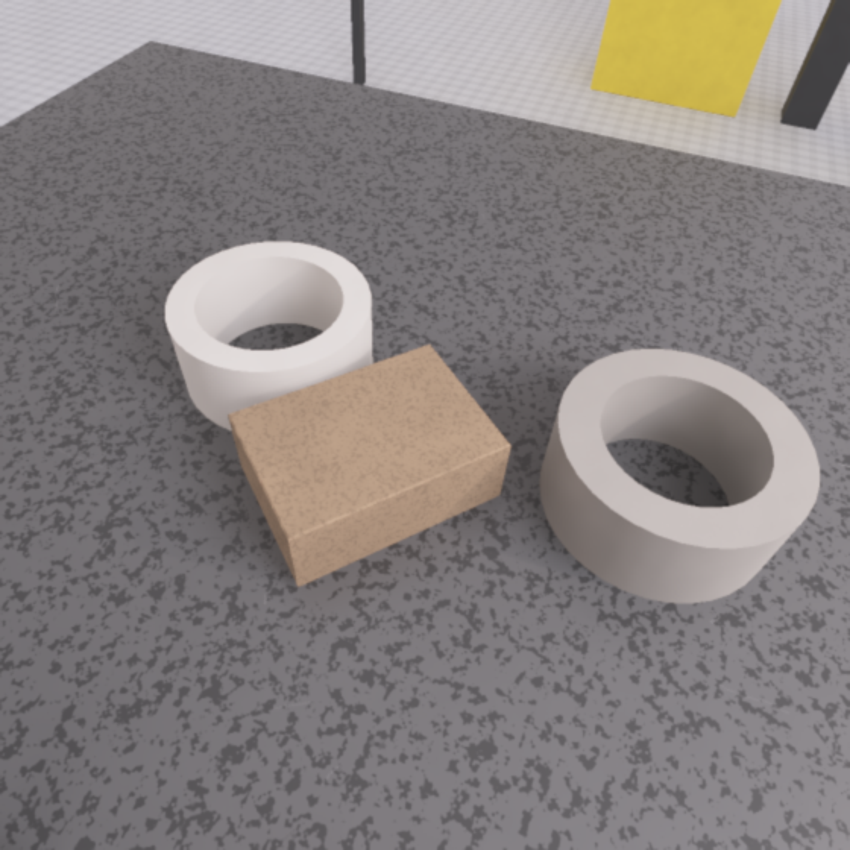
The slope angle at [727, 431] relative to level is 90 deg.
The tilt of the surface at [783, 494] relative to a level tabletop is 0 deg.
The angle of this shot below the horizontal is 49 deg.
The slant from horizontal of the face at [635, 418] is 90 deg.
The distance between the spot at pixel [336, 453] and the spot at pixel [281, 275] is 0.138m.
